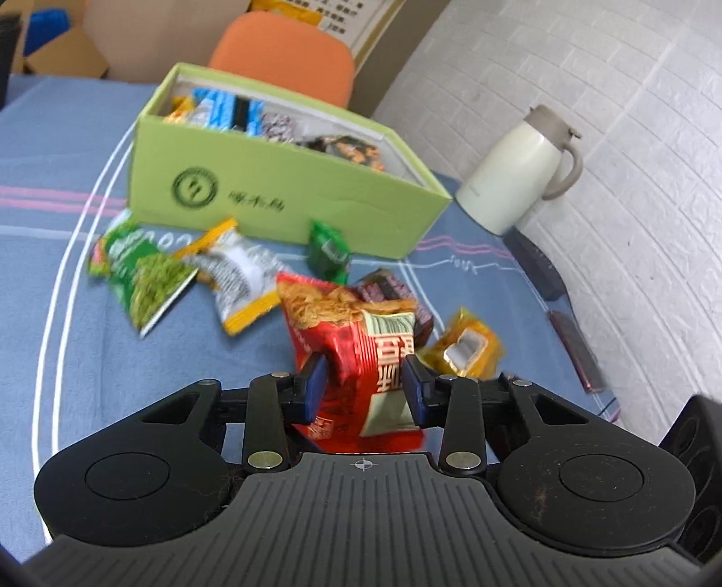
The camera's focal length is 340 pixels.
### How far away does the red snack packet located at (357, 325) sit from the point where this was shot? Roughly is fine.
15 centimetres.

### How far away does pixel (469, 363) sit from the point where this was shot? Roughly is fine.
25 centimetres.

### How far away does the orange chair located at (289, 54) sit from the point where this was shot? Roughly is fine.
62 centimetres.

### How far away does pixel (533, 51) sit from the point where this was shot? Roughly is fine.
61 centimetres.

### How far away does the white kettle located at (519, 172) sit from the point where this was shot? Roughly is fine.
53 centimetres.

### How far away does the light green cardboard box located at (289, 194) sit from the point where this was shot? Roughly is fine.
25 centimetres.

